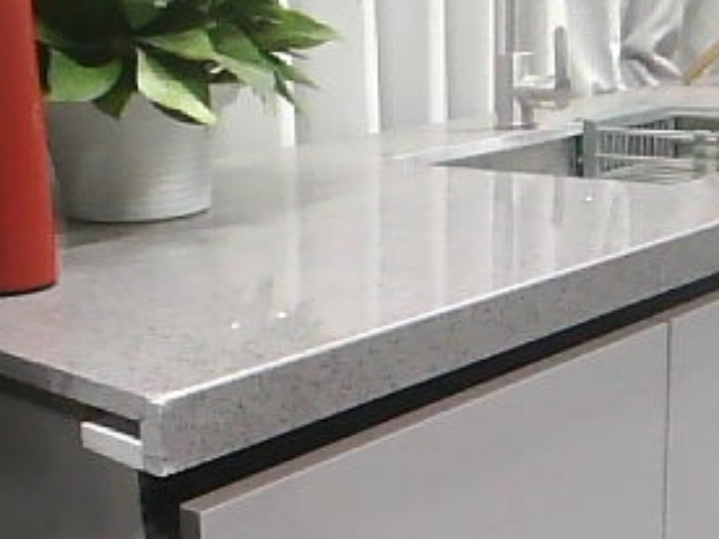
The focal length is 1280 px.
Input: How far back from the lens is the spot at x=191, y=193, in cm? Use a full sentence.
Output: Relative to the camera, the spot at x=191, y=193 sits at a depth of 118.0 centimetres.
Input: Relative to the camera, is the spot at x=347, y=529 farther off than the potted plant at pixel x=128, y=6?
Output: Nope.
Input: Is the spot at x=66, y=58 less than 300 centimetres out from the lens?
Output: Yep.
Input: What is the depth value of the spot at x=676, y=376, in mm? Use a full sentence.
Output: In this image, the depth of the spot at x=676, y=376 is roughly 1043 millimetres.
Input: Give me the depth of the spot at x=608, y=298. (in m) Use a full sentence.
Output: Measured from the camera, the spot at x=608, y=298 is 0.967 metres away.
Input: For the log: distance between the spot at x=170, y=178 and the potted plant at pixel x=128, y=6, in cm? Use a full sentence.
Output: The spot at x=170, y=178 and the potted plant at pixel x=128, y=6 sit about 18.8 centimetres from each other.
